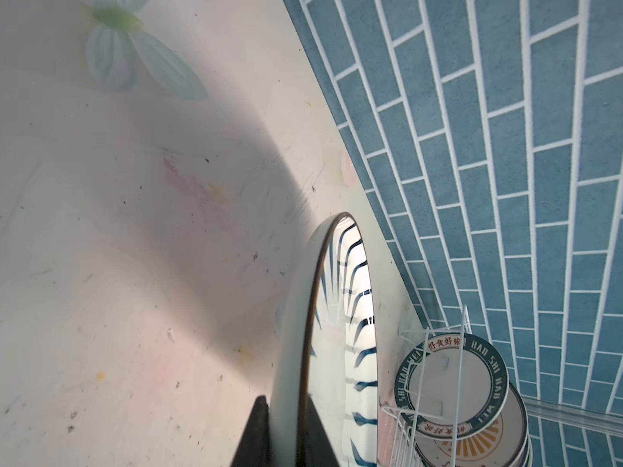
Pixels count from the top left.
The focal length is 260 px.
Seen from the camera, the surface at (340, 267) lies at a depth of 19.1 centimeters.
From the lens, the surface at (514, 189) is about 42.7 centimeters away.
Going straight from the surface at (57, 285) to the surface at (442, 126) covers 45.2 centimeters.
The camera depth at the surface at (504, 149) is 39.6 centimeters.
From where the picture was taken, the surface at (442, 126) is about 40.2 centimeters away.
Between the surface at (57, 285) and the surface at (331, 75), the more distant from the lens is the surface at (331, 75).
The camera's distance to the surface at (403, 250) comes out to 58.5 centimeters.
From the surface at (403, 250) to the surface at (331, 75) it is 35.1 centimeters.
